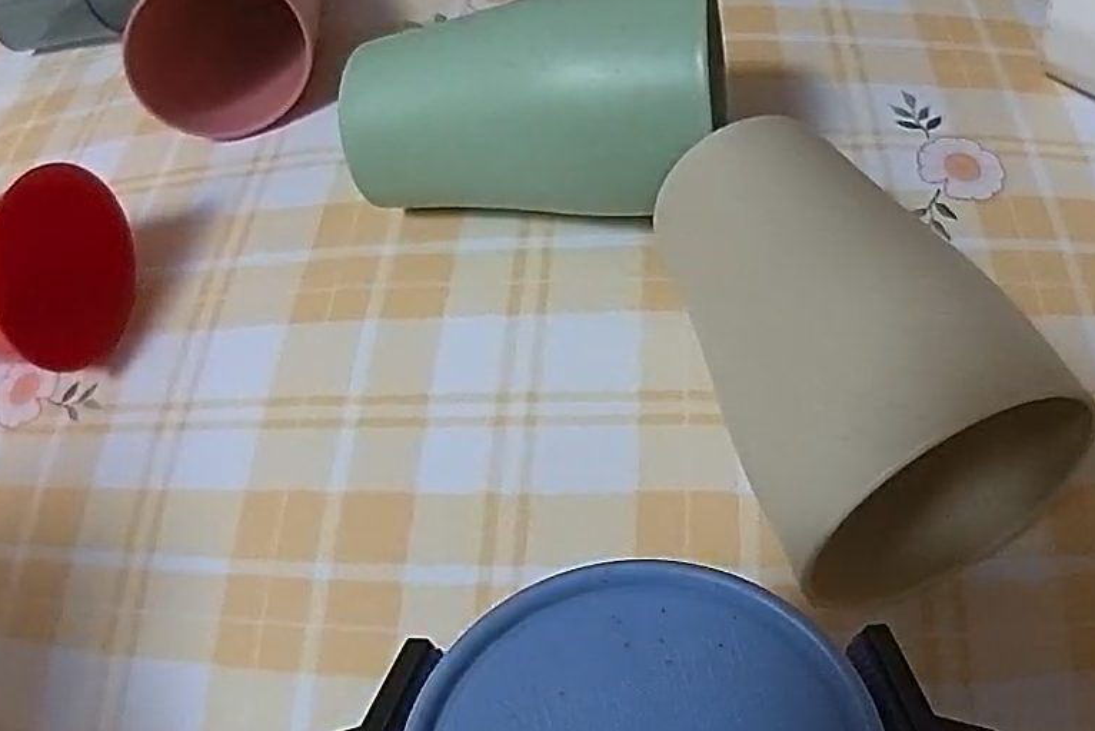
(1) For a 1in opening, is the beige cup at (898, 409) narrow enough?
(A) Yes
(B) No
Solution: (B)
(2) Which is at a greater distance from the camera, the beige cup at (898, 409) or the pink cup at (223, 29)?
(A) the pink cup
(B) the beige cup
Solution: (A)
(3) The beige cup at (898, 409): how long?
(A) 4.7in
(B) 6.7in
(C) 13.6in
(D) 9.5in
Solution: (A)
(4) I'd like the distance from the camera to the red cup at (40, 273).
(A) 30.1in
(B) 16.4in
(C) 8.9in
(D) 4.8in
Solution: (C)
